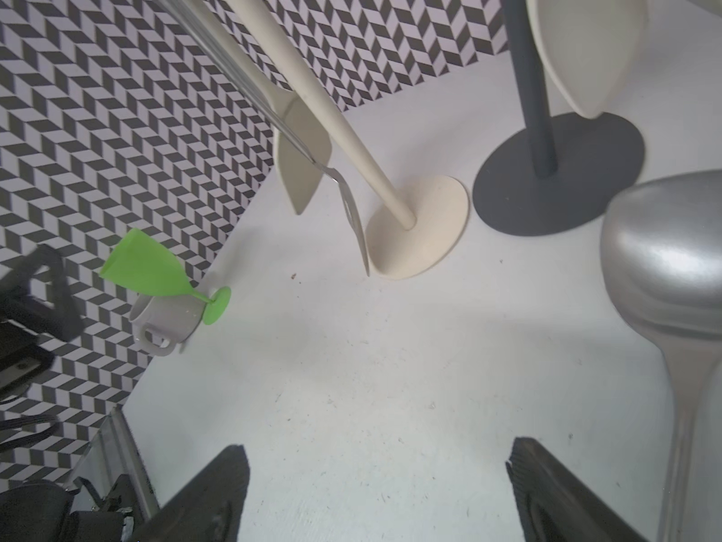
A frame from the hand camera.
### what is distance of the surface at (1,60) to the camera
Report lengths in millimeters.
Relative to the camera, the surface at (1,60) sits at a depth of 457 mm.

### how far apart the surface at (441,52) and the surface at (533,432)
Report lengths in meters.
Taking depth into account, the surface at (441,52) and the surface at (533,432) are 0.498 m apart.

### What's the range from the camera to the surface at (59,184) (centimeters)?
In this image, the depth of the surface at (59,184) is roughly 52.0 cm.

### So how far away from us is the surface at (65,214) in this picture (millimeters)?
The surface at (65,214) appears at a camera distance of 531 mm.

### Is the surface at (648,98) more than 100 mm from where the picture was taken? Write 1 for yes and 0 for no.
1

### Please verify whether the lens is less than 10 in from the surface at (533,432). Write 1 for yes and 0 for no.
1

